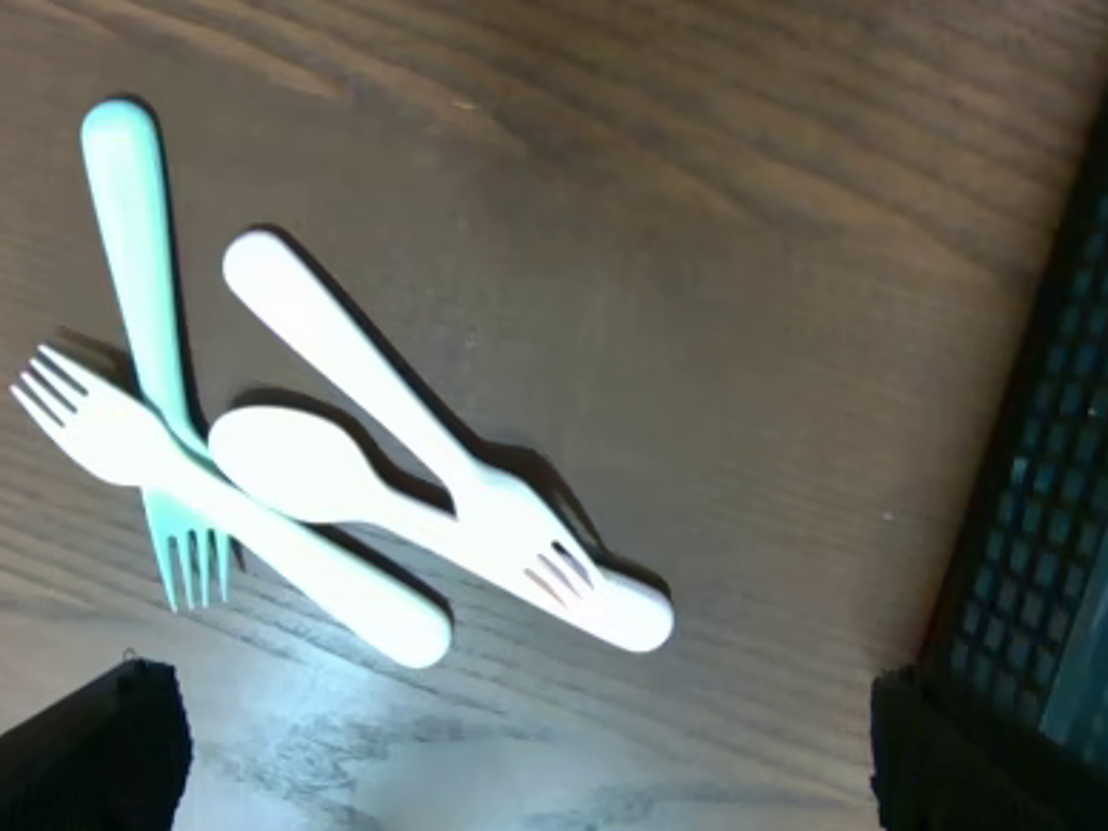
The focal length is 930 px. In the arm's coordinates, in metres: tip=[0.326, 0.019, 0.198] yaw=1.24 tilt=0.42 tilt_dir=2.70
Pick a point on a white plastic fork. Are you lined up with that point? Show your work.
White plastic fork: at (515, 526)
Going straight down, the gripper lands at: (483, 468)
Offset right in the picture ≈ 0.009 m
Offset up in the picture ≈ -0.018 m
Picture right, in the arm's axes = (cos(yaw), sin(yaw)) = (cos(1.24), sin(1.24)) = (0.325, 0.946)
Picture up, in the arm's axes = (-sin(yaw), cos(yaw)) = (-0.946, 0.325)
Move = offset right · picture right + offset up · picture up = 0.009 · (0.325, 0.946) + (-0.018) · (-0.946, 0.325) = (0.020, 0.003) m
New position = tip + move = (0.326, 0.019) + (0.020, 0.003) = (0.346, 0.022) m
Length of the move = √(0.020² + 0.003²) = 0.02022 m
Lined up (within 0.02 m)? 0.02022 ≥ 0.02, so no
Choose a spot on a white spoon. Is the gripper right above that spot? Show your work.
White spoon: at (292, 458)
Going straight down, the gripper lands at: (483, 468)
Offset right in the picture ≈ -0.060 m
Offset up in the picture ≈ 0.003 m
Picture right, in the arm's axes = (cos(yaw), sin(yaw)) = (cos(1.24), sin(1.24)) = (0.325, 0.946)
Picture up, in the arm's axes = (-sin(yaw), cos(yaw)) = (-0.946, 0.325)
Move = offset right · picture right + offset up · picture up = -0.060 · (0.325, 0.946) + 0.003 · (-0.946, 0.325) = (-0.022, -0.056) m
New position = tip + move = (0.326, 0.019) + (-0.022, -0.056) = (0.304, -0.037) m
Length of the move = √((-0.022)² + (-0.056)²) = 0.060 m
Lined up (within 0.02 m)? 0.060 ≥ 0.02, so no
